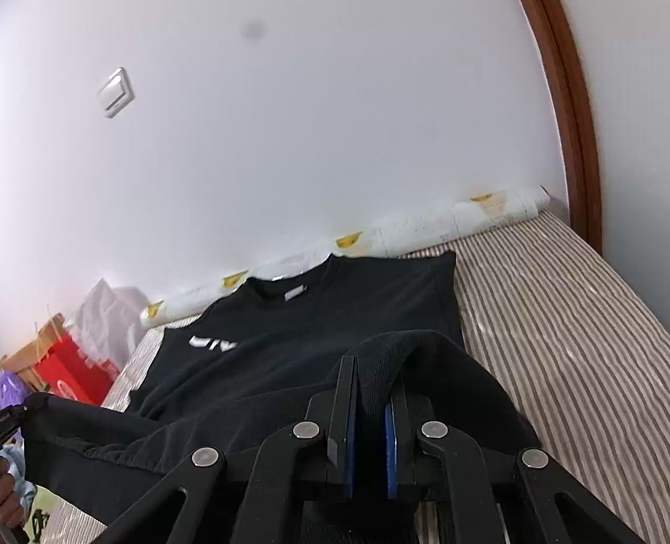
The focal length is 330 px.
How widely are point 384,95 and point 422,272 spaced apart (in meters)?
0.30

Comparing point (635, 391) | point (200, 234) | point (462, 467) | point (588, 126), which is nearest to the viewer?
point (462, 467)

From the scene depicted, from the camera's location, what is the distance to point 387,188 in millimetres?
557

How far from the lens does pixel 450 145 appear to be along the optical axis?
50.7cm

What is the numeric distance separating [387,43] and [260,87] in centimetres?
22.5

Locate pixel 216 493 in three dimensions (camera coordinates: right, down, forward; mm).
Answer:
(-27, 48, 57)

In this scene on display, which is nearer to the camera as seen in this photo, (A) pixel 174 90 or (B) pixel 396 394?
(B) pixel 396 394

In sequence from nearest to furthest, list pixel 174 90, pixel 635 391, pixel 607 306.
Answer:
pixel 635 391
pixel 607 306
pixel 174 90

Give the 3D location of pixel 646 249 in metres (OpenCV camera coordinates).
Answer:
(0.471, -0.041, 0.331)

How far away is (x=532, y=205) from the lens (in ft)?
1.54

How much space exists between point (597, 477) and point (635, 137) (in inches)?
17.12

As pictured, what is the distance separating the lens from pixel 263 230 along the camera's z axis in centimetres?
62.4

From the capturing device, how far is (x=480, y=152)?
50.2 centimetres

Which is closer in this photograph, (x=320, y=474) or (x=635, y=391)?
(x=320, y=474)

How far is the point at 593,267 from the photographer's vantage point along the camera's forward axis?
0.33 meters

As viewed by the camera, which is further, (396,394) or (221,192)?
(221,192)

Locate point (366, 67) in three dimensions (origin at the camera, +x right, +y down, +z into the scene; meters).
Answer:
(0.042, -0.336, 0.461)

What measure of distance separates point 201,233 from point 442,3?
62.8 centimetres

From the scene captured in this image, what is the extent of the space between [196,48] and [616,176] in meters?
0.76

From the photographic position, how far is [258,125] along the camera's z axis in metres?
0.53

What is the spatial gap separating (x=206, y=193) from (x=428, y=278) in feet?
1.47

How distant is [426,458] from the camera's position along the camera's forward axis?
0.07 m

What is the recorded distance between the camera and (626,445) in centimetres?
15.0
